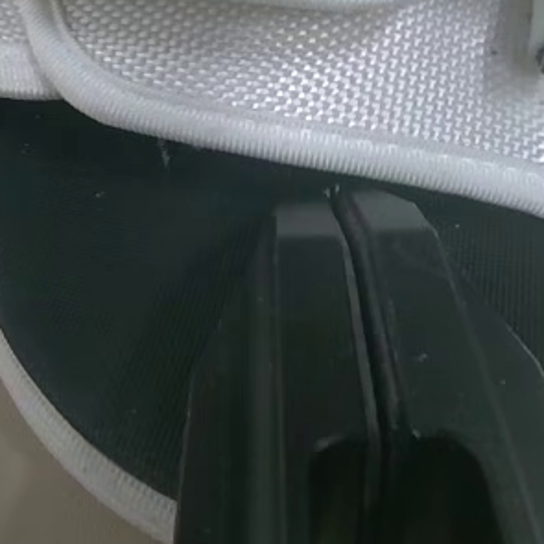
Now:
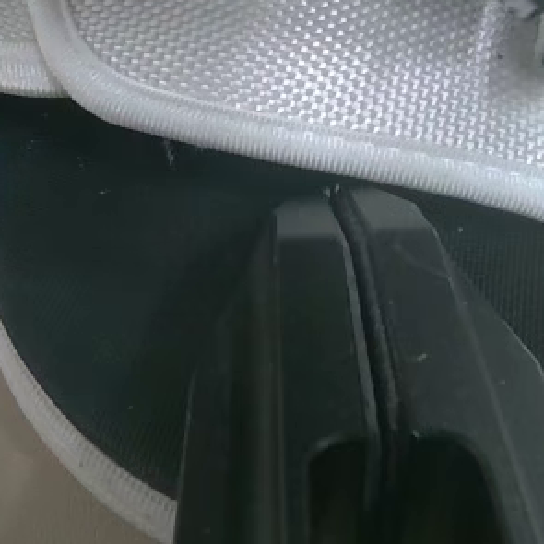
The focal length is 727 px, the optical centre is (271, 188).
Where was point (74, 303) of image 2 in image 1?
[67, 304]
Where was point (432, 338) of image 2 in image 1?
on the gripper
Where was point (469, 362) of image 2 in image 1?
on the gripper
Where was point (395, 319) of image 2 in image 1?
on the gripper
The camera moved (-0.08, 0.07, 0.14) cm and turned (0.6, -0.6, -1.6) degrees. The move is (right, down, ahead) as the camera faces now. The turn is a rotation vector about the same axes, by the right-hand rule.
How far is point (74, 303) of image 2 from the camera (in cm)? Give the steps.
Same point in image 1: (67, 304)
Lens distortion: small
With the camera's turn undone = (67, 304) rotated by (-0.6, 0.6, 1.6) degrees = (72, 306)
Parallax in y = 306 − 303 = 3 px, too small to triangulate
Depth ≈ 9.8 cm
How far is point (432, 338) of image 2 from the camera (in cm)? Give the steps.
Same point in image 1: it moves with the camera, so can't triangulate
Depth ≈ 6.1 cm
